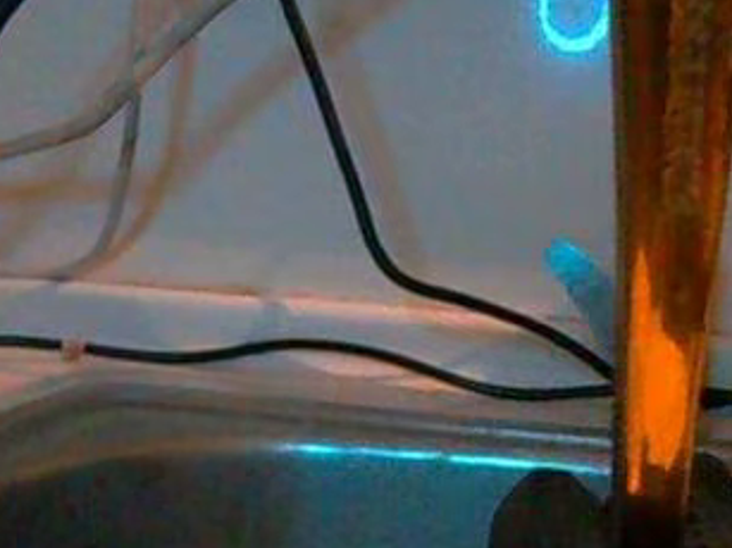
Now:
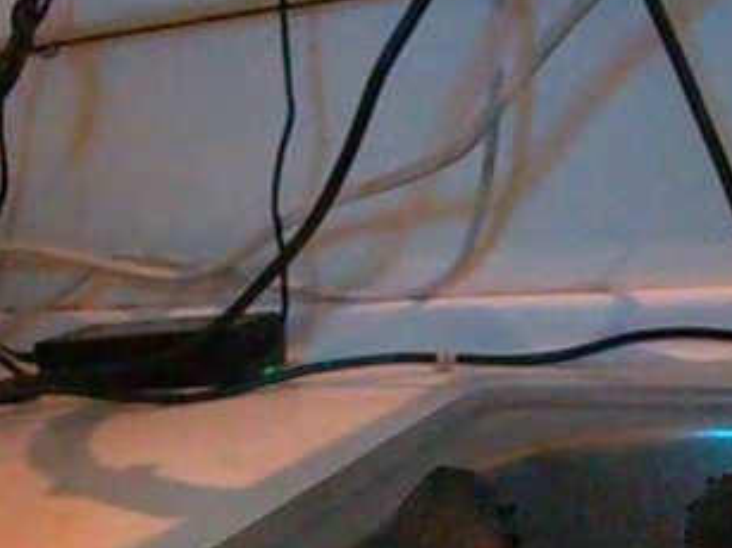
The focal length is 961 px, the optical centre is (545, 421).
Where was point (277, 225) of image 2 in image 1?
out of view
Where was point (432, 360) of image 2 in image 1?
[56, 348]
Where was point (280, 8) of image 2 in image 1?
out of view
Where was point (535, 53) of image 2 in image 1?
[174, 38]
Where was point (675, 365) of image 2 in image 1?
[315, 378]
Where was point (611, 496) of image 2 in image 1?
[212, 506]
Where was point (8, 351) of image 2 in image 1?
out of view
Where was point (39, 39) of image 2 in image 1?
out of view
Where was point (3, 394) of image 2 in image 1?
out of view
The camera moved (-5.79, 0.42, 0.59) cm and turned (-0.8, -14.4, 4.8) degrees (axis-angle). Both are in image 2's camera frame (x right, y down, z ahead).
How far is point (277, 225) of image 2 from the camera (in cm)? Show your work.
Match in image 1: out of view, so can't triangulate
Estimated depth ~ 52.0 cm
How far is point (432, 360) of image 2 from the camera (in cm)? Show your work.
Match in image 1: (56, 348)
Lens distortion: small
Corrected for the turn = (56, 348) rotated by (0.8, 14.4, -4.8) degrees = (326, 369)
Disparity in x = 326 - 432 = -106 px
Pixels from centre = 326 - 545 = -219 px
Depth = (focal length * move right - pixels from centre * move ahead) / disparity = (961 * (-5.79) - (-219) * 0.59) / (-106) = (-5564.19 - (-129.21)) / (-106) = -5434.98 / (-106) = 51.3 cm
